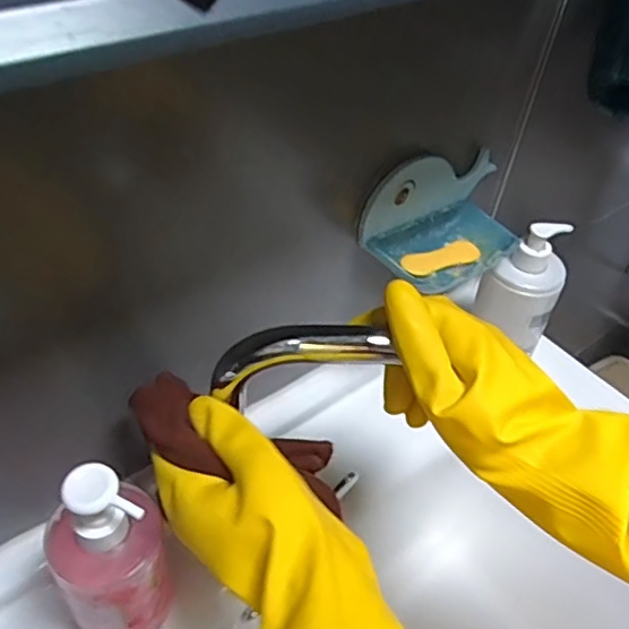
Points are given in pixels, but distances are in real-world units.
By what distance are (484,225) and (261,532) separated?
363 millimetres

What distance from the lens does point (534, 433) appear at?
334 millimetres

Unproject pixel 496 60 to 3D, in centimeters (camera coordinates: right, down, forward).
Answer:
(20.1, -28.1, 70.7)

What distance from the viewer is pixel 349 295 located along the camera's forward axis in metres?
0.553

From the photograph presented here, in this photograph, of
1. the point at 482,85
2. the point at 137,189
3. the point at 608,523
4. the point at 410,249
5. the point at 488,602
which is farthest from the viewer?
the point at 482,85

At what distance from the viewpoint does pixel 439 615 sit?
0.612 m

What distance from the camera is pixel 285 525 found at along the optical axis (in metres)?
0.323

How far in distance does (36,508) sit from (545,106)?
3.112 ft

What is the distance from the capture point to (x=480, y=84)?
0.733m

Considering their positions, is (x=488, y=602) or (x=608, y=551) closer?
(x=608, y=551)

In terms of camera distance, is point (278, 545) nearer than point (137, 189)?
Yes

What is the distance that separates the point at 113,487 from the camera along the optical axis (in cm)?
35.6

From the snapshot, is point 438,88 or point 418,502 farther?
point 438,88

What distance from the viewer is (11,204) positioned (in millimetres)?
440

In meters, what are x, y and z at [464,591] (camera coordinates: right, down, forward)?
(0.147, 0.271, 0.627)

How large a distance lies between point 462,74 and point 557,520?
556 mm

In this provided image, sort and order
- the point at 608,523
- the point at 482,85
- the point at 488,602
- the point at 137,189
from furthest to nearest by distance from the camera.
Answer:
1. the point at 482,85
2. the point at 488,602
3. the point at 137,189
4. the point at 608,523

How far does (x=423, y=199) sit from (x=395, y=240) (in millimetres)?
42

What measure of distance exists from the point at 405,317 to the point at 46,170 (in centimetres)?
28.0

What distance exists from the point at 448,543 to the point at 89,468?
412 millimetres

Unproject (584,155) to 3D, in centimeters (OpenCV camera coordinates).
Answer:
(45.2, -26.6, 107.0)

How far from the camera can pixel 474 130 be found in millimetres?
790

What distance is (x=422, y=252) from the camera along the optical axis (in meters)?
0.568
